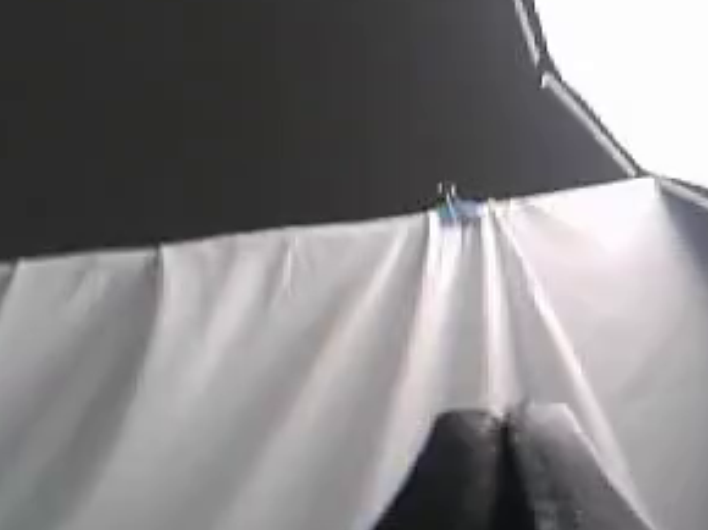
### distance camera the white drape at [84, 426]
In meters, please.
It's roughly 1.15 m from the lens.

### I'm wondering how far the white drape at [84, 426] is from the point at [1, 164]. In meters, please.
Somewhere around 2.15 m.

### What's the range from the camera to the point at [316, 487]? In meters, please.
It's about 1.18 m away.

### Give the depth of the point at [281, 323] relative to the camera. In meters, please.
1.25 m, roughly.

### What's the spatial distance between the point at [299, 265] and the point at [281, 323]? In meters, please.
Roughly 0.07 m.

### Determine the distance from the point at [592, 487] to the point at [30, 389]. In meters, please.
It comes to 1.10 m.

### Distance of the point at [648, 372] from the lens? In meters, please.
Depth: 1.29 m.

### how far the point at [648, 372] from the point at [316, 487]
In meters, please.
roughly 0.38 m

